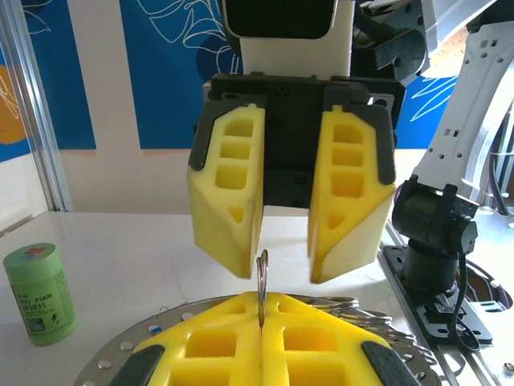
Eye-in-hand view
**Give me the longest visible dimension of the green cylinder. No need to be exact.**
116 mm

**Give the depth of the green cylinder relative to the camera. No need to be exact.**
327 mm

